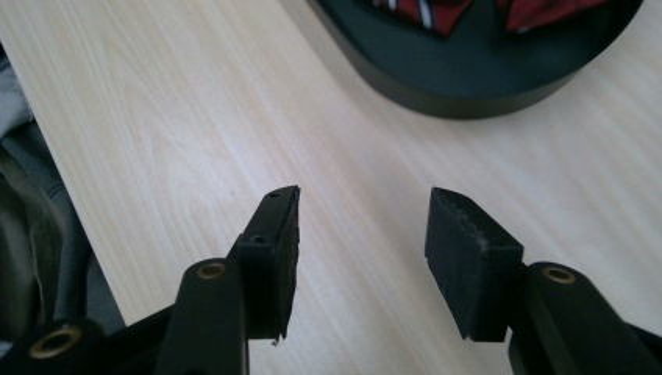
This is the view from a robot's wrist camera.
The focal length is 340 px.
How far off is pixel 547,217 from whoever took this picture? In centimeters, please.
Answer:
It's 16.9 cm away.
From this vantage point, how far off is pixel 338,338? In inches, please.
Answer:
Depth: 6.9 in.
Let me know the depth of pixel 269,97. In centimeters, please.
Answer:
The camera is 20.5 cm from pixel 269,97.
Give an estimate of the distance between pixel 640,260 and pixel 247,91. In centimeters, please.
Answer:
Best guess: 22.4 cm.
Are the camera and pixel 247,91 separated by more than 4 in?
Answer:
yes
